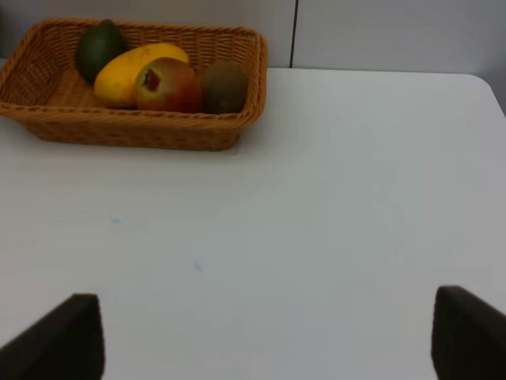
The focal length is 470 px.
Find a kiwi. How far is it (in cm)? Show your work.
Location: (225, 79)
Opposite edges: (202, 87), (247, 87)
Apparent size = 247 - 202 = 45 px
Actual size ≈ 5.2 cm
Depth = focal length * actual size / apparent size = 470 * 5.2 / 45 = 54.3 cm
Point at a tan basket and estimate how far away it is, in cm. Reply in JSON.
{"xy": [44, 94], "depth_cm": 60.5}
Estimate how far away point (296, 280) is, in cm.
44.0
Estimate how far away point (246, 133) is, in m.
0.582
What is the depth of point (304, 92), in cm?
64.4
